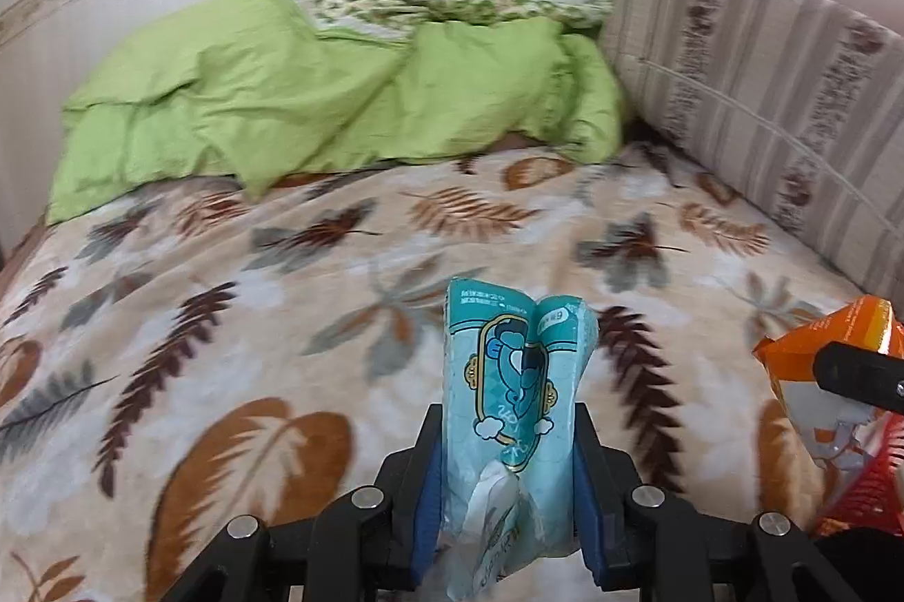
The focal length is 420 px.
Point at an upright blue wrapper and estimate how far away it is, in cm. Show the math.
Position in the image: (510, 386)
Edge pixels: (440, 440), (573, 446)
Size in the image = sqrt((573 - 440)**2 + (446 - 440)**2) = 133 px
Actual size ~ 3.2 cm
Depth = focal length * actual size / size in the image = 420 * 3.2 / 133 = 10.1 cm
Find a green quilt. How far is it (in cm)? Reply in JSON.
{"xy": [345, 102], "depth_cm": 54.6}
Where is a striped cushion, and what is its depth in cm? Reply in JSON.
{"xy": [807, 109], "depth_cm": 43.5}
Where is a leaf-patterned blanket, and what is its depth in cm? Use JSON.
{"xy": [248, 344], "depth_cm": 29.3}
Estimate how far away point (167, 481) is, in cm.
18.3
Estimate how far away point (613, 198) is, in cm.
56.3
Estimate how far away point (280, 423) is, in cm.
23.9
